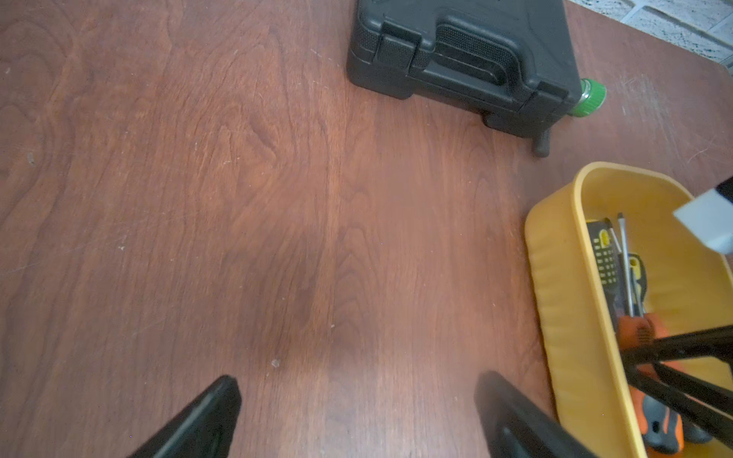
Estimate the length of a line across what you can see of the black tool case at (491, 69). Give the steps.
True size ≈ 22.7 cm
Endpoints: (347, 69), (577, 69)
Size in pixels = 577 - 347 = 230 px
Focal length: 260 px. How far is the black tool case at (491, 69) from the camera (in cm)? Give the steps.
Distance from the camera = focal length × true size / size in pixels = 260 × 22.7 / 230 = 25.7 cm
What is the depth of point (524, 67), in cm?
24.2
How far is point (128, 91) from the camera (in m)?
0.207
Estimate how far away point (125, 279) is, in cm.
17.1
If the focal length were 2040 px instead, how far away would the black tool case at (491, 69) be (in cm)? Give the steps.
Distance from the camera = focal length × true size / size in pixels = 2040 × 22.7 / 230 = 201.3 cm
